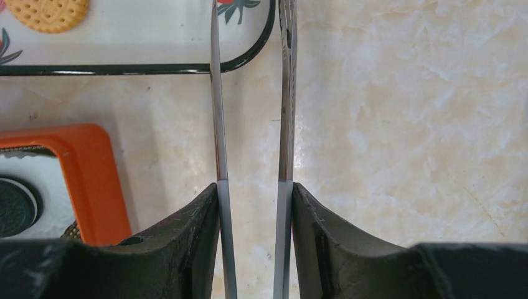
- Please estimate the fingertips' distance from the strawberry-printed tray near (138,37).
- 14.1 cm
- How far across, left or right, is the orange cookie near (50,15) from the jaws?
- 13.7 cm to the left
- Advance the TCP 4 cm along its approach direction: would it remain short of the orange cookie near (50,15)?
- Yes
